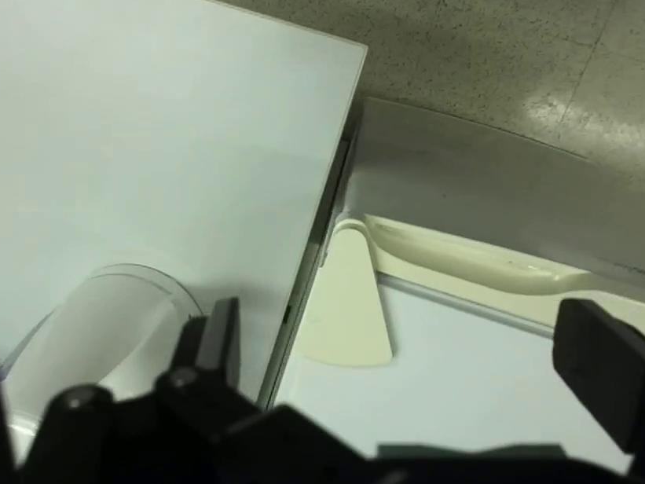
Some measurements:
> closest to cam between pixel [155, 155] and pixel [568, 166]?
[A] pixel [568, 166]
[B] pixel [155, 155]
[B] pixel [155, 155]
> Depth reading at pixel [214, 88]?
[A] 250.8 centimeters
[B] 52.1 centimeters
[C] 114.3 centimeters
[B] 52.1 centimeters
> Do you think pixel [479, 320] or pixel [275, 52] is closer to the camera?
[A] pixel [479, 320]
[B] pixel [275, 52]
[A] pixel [479, 320]
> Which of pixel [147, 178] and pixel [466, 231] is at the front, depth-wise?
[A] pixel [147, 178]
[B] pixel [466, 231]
[B] pixel [466, 231]
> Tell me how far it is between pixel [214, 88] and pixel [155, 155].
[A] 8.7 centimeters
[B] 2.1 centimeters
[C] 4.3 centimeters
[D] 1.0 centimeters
[A] 8.7 centimeters
